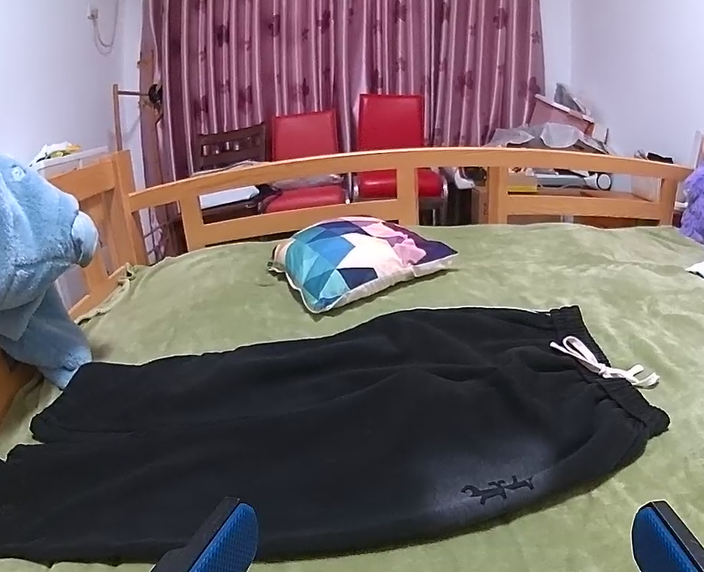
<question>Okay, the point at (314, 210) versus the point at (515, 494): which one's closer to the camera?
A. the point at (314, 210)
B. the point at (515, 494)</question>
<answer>B</answer>
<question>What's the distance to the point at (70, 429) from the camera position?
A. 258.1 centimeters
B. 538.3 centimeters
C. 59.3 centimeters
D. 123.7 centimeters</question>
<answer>C</answer>
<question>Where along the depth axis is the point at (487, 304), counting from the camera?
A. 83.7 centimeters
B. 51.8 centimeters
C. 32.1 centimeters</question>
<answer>A</answer>
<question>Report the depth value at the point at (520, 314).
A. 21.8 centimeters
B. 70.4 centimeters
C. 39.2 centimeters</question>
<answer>B</answer>
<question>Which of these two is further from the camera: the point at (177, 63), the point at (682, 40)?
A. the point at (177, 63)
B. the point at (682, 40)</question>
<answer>A</answer>
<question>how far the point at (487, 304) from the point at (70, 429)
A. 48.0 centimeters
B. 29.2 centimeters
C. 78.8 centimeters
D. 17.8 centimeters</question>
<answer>C</answer>
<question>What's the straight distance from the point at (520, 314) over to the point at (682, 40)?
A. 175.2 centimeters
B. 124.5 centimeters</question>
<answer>A</answer>
